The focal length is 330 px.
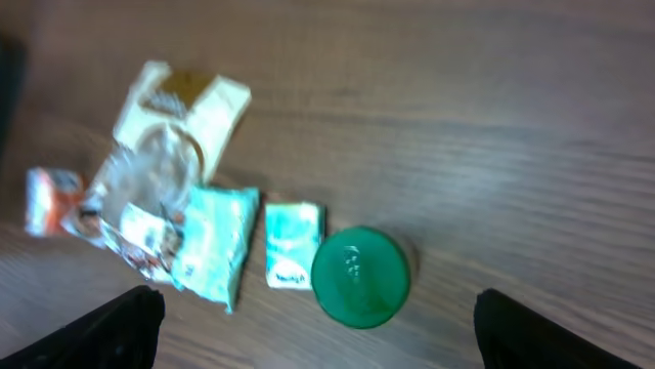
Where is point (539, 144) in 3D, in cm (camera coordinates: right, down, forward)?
(17.4, -3.1, 26.6)

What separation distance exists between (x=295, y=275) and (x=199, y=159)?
165mm

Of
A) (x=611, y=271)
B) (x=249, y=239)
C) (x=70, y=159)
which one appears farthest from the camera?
(x=70, y=159)

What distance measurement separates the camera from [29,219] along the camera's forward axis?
384 mm

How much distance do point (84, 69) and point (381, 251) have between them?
0.48 m

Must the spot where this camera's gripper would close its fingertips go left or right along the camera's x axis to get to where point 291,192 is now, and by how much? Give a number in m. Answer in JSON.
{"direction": "left", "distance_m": 0.033}

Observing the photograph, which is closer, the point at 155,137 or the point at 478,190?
the point at 478,190

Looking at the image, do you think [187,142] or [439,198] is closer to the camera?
[439,198]

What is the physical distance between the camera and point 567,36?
0.27 metres

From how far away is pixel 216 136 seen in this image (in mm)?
353

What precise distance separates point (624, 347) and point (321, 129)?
0.953 feet

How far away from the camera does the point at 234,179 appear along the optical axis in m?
0.35

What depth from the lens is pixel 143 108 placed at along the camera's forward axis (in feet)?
1.18

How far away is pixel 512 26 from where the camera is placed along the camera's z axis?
0.928 ft

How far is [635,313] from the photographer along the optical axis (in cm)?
23.4

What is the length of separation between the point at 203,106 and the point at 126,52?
0.18 m

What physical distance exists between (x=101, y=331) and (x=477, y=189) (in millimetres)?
272

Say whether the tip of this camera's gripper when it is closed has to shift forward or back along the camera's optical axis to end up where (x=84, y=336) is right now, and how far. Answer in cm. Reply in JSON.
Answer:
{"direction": "back", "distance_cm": 2.8}

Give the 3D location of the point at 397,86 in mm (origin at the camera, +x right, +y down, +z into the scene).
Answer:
(68, -90, 309)

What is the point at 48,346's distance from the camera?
0.201 ft

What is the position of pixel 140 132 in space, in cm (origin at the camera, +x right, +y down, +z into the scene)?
(-19.7, -5.4, 35.4)

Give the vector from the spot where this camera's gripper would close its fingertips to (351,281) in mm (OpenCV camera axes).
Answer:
(18, 30, 124)

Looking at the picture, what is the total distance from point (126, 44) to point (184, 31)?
0.10 m

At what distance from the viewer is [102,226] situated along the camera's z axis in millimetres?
370

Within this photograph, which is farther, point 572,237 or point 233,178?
point 233,178

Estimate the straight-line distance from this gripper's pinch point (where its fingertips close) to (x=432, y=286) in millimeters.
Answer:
212

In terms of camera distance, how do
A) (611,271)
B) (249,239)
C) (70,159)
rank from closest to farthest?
(611,271) < (249,239) < (70,159)
